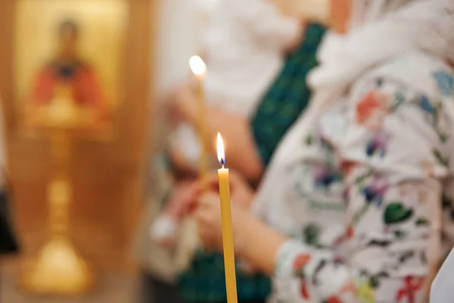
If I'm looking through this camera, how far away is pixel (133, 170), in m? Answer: 4.54
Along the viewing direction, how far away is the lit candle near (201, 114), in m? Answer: 1.47
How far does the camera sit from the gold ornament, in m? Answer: 4.09
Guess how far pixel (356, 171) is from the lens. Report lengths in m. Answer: 1.39
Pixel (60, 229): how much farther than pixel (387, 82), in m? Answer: 2.66
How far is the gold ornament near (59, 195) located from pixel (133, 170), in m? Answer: 0.55
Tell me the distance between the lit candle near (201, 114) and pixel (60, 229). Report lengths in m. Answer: 2.71
